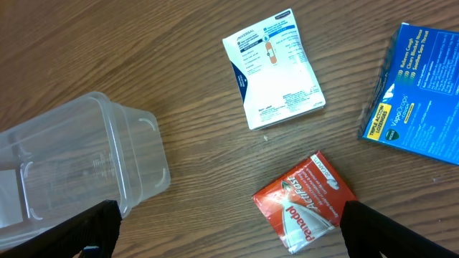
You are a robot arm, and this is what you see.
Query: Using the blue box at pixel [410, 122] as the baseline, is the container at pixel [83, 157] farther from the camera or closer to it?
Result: farther
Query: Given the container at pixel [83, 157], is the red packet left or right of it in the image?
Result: right
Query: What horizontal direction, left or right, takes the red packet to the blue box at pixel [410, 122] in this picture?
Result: right
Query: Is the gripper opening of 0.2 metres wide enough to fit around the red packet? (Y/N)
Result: Y
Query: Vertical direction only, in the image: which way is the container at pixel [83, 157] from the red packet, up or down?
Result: up
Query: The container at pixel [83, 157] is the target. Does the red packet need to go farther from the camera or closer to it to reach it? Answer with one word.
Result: farther
